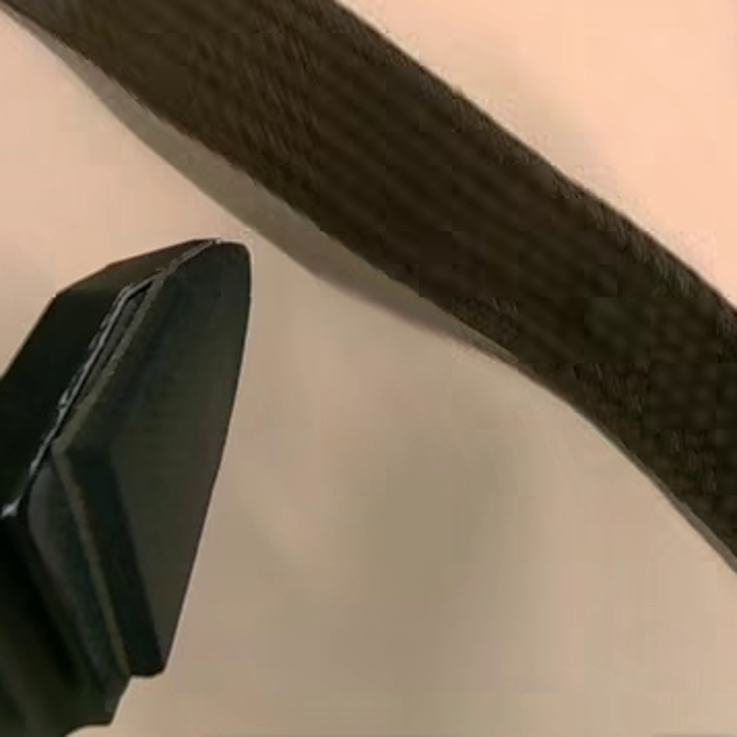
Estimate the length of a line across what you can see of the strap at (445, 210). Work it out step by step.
Real size ≈ 3.3 cm
Edges: (394, 278), (504, 133)
Size in the image = √((504 − 394)² + (278 − 133)²) = 182 px
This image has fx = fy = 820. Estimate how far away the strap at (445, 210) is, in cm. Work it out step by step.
Distance = focal length × real size ÷ size in the image = 820 × 3.3 ÷ 182 = 14.9 cm
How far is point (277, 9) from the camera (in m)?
0.150
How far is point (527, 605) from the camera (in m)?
0.128
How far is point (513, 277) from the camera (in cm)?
14.7
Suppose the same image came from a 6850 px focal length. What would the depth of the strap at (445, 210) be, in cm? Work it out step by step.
Distance = focal length × real size ÷ size in the image = 6850 × 3.3 ÷ 182 = 124.2 cm
